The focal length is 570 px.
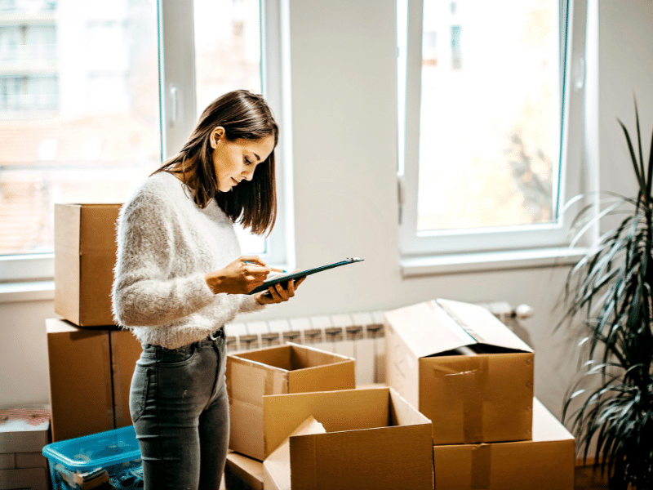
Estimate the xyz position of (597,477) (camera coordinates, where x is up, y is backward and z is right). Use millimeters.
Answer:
(-989, -2424, 1156)

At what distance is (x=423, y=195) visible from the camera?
252 centimetres

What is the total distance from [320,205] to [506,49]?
1.10 metres

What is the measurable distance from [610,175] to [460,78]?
78cm

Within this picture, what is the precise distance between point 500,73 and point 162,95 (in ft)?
4.72

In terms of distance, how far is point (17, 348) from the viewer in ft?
6.56

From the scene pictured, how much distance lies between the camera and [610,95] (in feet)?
8.00

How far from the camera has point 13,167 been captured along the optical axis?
2.11m

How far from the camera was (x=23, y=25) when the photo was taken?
2.05m

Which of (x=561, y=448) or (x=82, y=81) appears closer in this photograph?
(x=561, y=448)

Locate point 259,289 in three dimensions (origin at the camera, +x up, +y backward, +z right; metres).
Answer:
(-0.10, -1.23, -0.14)

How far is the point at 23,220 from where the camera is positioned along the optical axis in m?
2.13

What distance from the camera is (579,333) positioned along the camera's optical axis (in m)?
2.51

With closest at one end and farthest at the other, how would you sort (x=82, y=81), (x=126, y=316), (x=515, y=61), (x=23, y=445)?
(x=126, y=316) → (x=23, y=445) → (x=82, y=81) → (x=515, y=61)

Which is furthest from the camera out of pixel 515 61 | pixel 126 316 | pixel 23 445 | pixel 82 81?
pixel 515 61

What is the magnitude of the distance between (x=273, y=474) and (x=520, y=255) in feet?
5.04

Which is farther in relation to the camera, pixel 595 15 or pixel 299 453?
pixel 595 15

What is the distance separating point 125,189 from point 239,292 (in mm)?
1276

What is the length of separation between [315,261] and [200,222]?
107cm

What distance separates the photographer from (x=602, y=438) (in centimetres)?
206

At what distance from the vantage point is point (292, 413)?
1.42 meters

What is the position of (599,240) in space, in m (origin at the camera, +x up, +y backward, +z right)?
(0.02, -2.20, 1.06)
